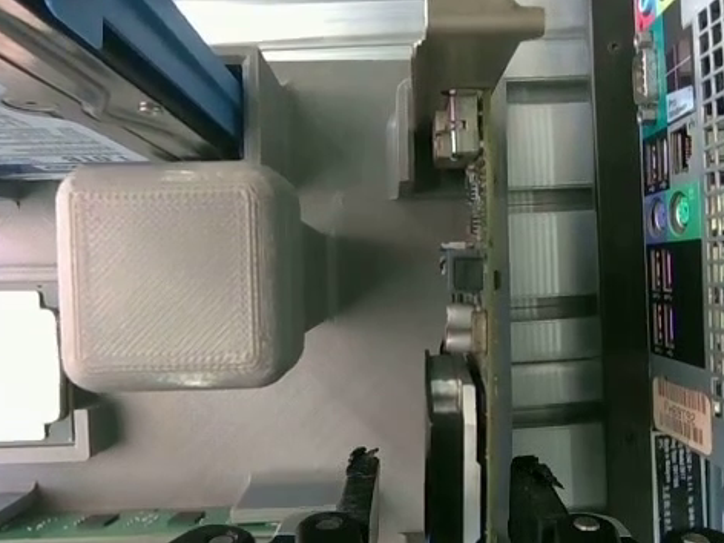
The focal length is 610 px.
From the image, the width of the grey tray post @ <178, 278> is estimated at 2.9 centimetres.
The distance from the grey tray post @ <178, 278> to the gpu @ <453, 425> is 8.5 centimetres.
Weighing the grey tray post @ <178, 278> against the gpu @ <453, 425> for camera distance, the nearer is the grey tray post.
